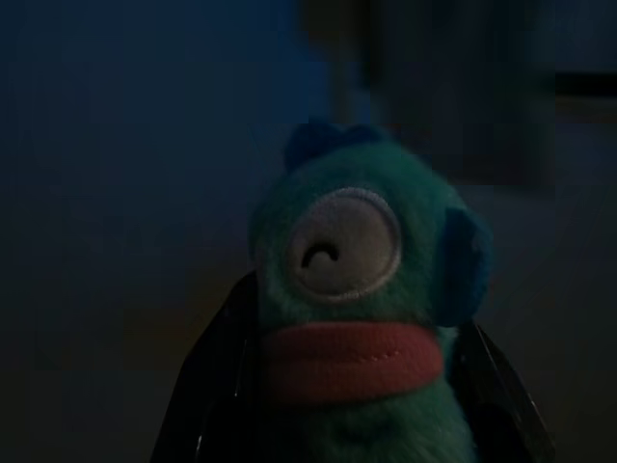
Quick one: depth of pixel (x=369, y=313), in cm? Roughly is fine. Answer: 7 centimeters.
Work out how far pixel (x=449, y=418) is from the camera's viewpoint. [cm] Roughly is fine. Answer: 7 centimeters.
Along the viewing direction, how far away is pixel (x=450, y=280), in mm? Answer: 70 millimeters.
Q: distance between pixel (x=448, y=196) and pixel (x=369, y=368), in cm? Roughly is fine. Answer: 4 centimeters.
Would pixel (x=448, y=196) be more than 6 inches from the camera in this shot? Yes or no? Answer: No.
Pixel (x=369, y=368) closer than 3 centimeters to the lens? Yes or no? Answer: No.
